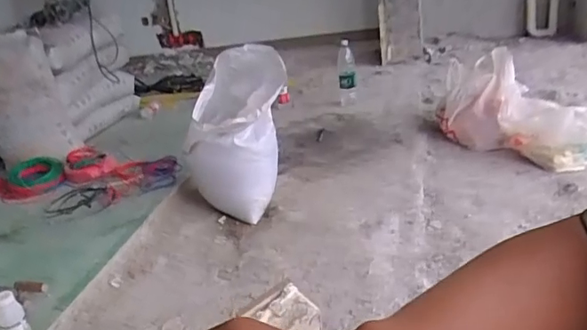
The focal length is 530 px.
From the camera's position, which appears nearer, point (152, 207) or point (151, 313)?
point (151, 313)

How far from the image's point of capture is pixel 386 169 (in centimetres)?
192.1

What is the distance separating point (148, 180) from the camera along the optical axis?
2.009 metres

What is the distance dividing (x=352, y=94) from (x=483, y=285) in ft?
7.545

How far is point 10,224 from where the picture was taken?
1825 mm

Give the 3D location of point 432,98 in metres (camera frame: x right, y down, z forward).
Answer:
(0.609, -0.292, 2.409)

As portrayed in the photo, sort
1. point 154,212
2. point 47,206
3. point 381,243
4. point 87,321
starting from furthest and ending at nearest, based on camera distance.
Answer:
point 47,206
point 154,212
point 381,243
point 87,321

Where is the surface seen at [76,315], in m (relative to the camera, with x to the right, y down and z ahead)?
(-0.550, 0.382, 1.309)

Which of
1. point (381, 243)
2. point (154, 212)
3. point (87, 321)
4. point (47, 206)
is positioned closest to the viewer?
point (87, 321)

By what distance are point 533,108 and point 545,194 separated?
0.310m

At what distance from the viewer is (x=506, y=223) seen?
4.916 feet

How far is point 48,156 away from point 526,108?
1.924 metres

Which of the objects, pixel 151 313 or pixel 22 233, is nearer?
pixel 151 313

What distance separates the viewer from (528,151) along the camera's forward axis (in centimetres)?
172.5

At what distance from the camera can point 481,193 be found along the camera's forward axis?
1.668m

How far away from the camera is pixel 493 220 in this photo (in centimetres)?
152.3

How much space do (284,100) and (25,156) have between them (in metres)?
1.282

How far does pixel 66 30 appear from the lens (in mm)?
2600

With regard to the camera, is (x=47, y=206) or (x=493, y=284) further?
(x=47, y=206)

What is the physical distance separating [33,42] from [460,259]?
1949mm

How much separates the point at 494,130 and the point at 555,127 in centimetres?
18.5

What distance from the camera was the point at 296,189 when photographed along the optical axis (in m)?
1.912

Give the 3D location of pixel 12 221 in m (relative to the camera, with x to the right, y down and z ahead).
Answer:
(-1.012, 0.204, 1.847)
